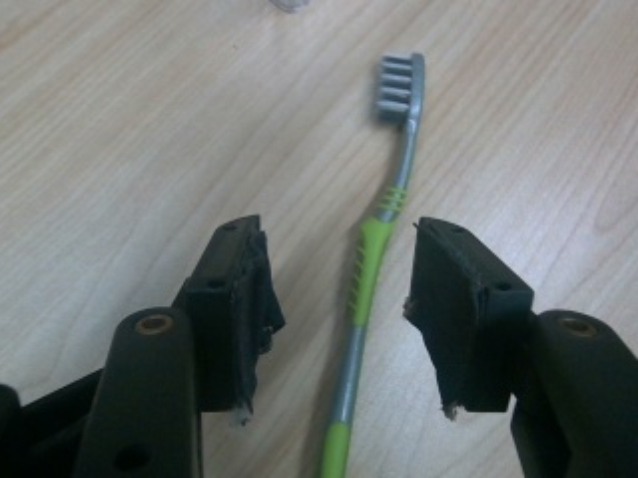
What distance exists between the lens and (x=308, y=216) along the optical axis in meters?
0.160

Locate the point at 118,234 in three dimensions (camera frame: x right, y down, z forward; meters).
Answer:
(-0.072, -0.002, 0.153)

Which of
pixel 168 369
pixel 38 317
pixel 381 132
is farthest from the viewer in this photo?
pixel 381 132

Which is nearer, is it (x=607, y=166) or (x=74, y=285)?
(x=74, y=285)

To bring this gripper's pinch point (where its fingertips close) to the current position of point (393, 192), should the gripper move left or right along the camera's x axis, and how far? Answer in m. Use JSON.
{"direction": "right", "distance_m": 0.022}

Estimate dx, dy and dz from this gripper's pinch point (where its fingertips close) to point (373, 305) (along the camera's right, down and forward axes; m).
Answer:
(0.015, 0.016, 0.042)

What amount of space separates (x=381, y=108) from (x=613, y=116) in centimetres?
9.7

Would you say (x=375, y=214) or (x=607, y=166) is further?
(x=607, y=166)

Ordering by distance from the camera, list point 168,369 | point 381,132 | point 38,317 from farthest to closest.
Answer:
1. point 381,132
2. point 38,317
3. point 168,369

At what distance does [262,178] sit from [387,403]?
92 mm

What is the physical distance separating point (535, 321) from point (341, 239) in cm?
9.1

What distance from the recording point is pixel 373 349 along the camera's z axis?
6.02 inches

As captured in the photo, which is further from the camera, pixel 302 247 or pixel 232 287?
pixel 302 247

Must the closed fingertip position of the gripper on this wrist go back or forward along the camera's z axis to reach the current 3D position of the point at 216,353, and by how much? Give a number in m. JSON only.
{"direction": "back", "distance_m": 0.037}

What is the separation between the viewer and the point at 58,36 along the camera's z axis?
6.52 inches

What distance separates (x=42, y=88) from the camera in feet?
0.528

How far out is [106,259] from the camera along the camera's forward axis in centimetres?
15.0

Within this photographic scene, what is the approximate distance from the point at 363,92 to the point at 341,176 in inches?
1.43

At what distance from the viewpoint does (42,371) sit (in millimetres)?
141

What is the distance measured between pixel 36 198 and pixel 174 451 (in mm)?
141

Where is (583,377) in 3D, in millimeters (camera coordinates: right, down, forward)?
(36, 19, 61)

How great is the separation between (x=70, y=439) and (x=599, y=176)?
0.632ft

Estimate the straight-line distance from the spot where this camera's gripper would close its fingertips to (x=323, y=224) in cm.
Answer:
4.8

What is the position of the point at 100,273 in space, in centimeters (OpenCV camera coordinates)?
(-7.7, 1.2, 14.9)

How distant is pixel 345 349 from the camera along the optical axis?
0.148 metres

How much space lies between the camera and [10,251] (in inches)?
5.82

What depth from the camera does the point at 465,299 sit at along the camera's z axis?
0.267 ft
